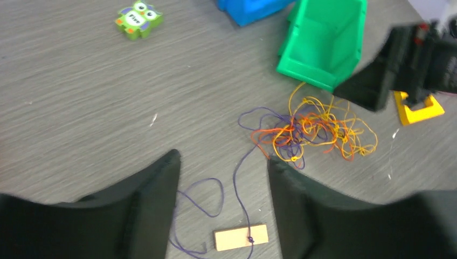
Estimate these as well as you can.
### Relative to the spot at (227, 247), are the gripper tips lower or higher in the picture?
Higher

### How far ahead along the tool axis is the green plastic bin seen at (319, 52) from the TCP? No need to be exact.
~0.34 meters

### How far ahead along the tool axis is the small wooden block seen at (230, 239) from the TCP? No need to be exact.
~0.01 meters

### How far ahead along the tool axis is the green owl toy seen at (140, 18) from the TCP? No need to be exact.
~0.32 meters

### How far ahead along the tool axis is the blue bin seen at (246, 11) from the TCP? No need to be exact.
~0.33 meters

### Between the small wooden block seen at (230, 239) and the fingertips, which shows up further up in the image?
The fingertips

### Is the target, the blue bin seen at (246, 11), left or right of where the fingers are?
Right

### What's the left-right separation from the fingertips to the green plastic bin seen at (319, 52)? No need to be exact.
Right by 0.19 meters

